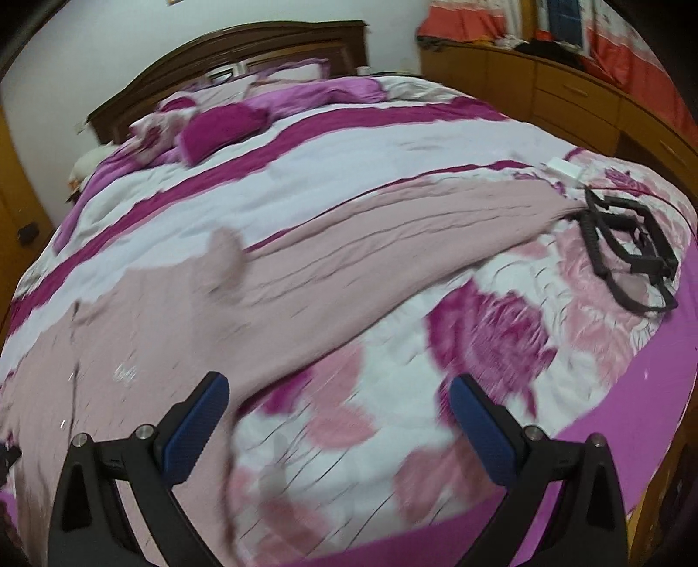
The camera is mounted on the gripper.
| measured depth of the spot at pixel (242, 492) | 5.1 inches |
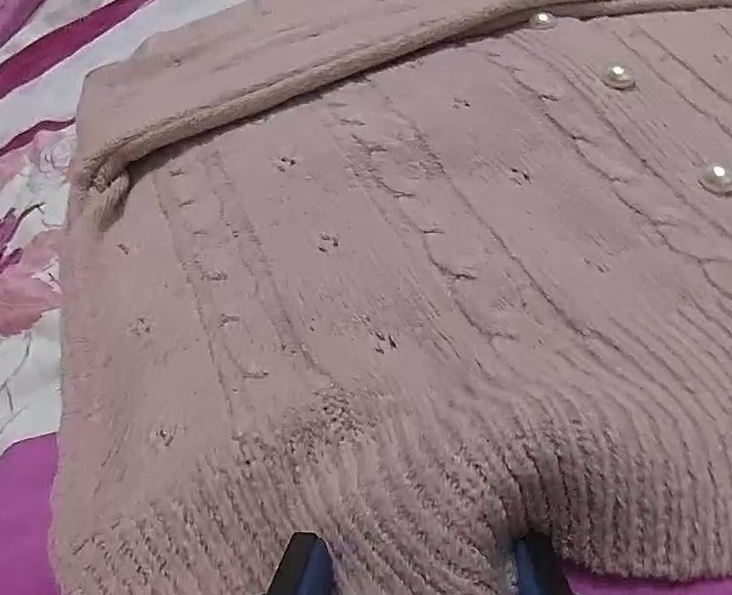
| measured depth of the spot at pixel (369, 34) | 10.6 inches |
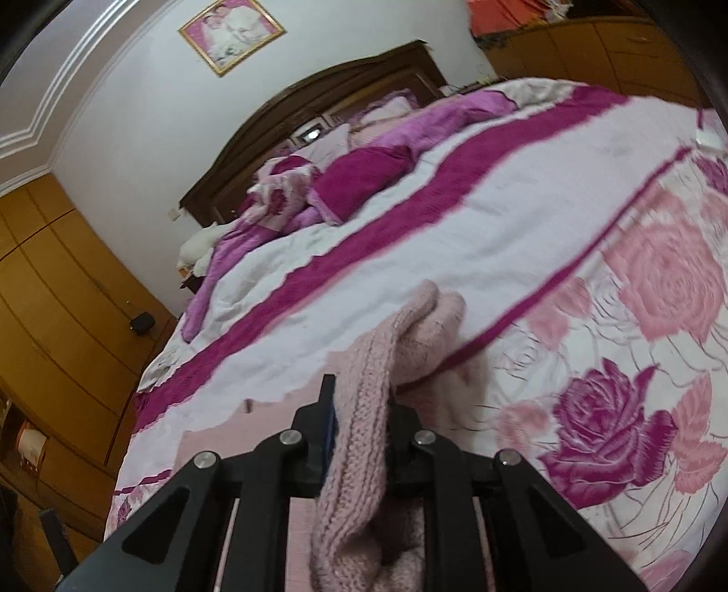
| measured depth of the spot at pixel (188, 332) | 29.2 inches |
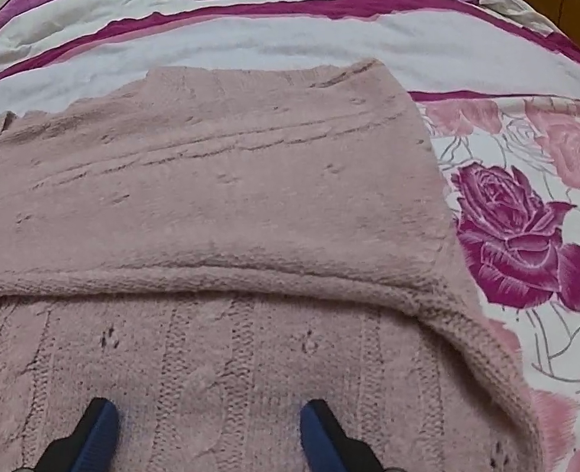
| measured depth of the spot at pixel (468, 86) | 9.7 inches |
